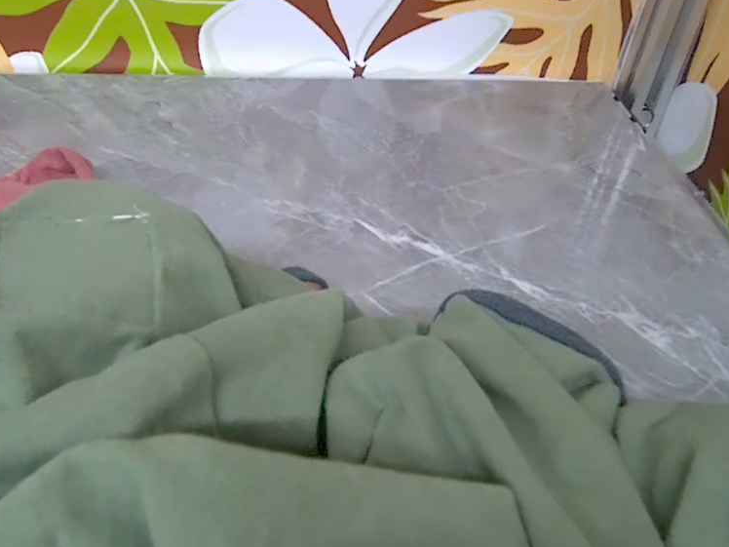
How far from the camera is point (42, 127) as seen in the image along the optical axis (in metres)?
0.38

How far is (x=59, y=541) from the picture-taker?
111mm

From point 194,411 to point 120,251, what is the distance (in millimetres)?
49

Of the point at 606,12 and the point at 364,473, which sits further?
the point at 606,12

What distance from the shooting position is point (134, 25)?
1.504ft

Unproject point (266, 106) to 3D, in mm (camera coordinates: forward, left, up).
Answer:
(425, 64, 101)

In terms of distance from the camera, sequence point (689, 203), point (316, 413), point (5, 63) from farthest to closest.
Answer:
point (5, 63)
point (689, 203)
point (316, 413)

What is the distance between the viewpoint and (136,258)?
0.17 m

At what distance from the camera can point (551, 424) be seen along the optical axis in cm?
17.5

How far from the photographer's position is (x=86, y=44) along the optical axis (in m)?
0.46

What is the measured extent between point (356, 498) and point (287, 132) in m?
0.31

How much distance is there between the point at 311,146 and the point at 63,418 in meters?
0.28

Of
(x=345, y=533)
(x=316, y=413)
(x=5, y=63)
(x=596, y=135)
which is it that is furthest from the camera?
(x=5, y=63)

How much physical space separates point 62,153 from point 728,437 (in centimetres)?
30.0

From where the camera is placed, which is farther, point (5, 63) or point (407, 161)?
point (5, 63)

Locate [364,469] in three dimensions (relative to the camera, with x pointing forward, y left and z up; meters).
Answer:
(0.124, 0.000, -0.035)

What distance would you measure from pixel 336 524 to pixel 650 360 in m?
0.22

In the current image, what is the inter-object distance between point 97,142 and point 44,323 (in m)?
0.26

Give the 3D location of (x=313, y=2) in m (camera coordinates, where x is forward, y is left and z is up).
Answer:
(0.465, 0.037, 0.179)

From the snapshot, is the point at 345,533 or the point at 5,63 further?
the point at 5,63

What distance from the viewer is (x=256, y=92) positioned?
438mm

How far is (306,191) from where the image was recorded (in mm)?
362

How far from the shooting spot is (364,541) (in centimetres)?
11.6
